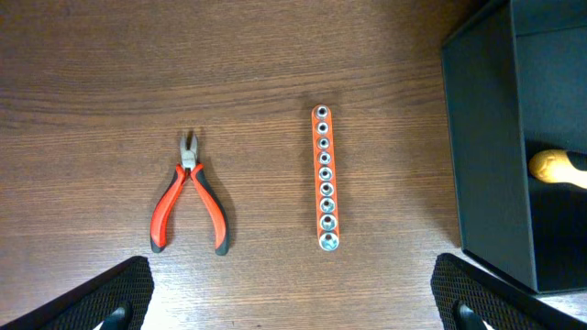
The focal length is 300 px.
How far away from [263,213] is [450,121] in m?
0.180

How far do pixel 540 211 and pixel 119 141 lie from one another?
375mm

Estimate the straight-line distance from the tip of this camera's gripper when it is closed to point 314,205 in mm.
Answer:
170

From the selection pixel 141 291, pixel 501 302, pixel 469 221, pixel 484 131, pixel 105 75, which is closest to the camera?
pixel 501 302

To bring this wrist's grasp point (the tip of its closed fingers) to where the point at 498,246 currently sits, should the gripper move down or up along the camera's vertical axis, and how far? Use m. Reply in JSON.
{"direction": "down", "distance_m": 0.023}

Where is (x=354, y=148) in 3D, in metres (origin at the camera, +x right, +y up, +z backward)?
(0.052, 0.015, -0.259)

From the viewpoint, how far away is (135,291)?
0.086m

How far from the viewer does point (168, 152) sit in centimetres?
26.9

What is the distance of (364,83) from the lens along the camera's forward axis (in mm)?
255

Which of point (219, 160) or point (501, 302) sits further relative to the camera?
point (219, 160)

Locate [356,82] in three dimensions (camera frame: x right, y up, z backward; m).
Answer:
(0.053, 0.072, -0.256)

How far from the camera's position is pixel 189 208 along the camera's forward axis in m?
0.271

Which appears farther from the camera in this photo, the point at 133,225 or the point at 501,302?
the point at 133,225

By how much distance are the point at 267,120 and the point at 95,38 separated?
0.570 ft

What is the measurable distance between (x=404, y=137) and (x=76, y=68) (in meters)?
0.302

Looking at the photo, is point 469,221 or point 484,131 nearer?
point 484,131

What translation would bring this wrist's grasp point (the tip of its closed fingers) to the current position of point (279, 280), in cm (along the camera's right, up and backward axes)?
(-1.3, -7.1, -17.5)

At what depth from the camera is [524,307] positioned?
0.199ft

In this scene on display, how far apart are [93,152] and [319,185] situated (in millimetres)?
210

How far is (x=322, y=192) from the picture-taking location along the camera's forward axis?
24.7 centimetres

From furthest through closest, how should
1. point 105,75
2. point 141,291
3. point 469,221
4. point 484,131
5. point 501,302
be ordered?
1. point 105,75
2. point 469,221
3. point 484,131
4. point 141,291
5. point 501,302

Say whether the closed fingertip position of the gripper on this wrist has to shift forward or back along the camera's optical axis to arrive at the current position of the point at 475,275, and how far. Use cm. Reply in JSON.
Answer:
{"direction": "back", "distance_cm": 2.0}

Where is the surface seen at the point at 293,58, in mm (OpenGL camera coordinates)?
(0, 93, -258)

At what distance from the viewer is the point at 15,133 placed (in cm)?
27.6

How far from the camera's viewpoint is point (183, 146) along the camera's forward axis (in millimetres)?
260

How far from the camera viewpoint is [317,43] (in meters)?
0.256

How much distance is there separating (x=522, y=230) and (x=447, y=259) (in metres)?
0.137
